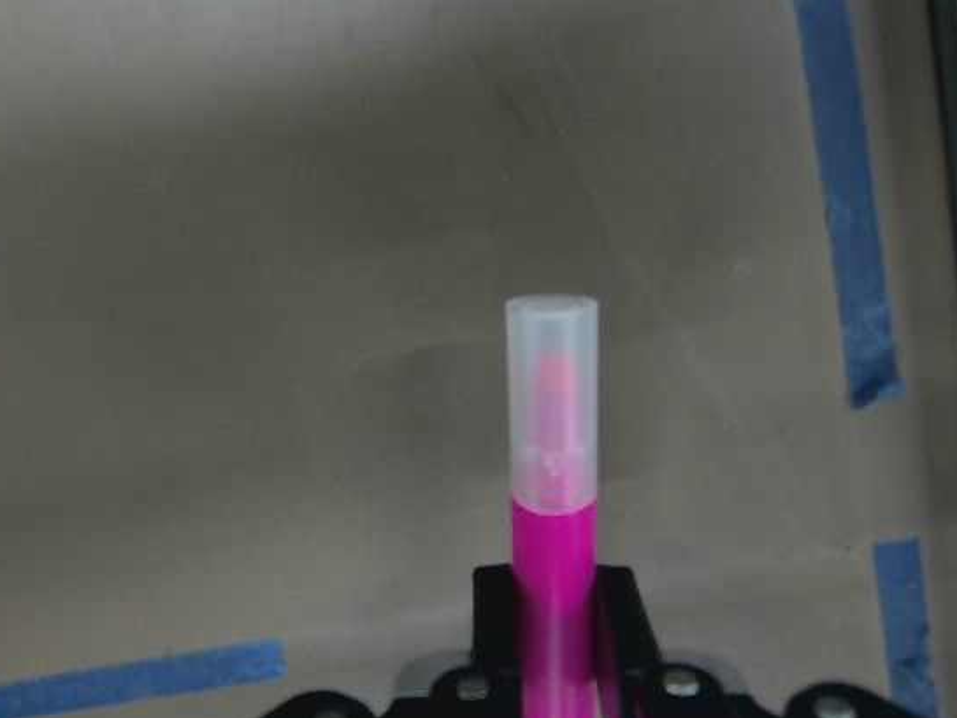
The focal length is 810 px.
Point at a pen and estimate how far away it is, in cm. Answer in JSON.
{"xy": [552, 329], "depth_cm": 15.1}
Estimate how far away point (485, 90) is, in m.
0.164
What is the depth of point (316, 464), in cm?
18.0
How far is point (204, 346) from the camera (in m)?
0.176
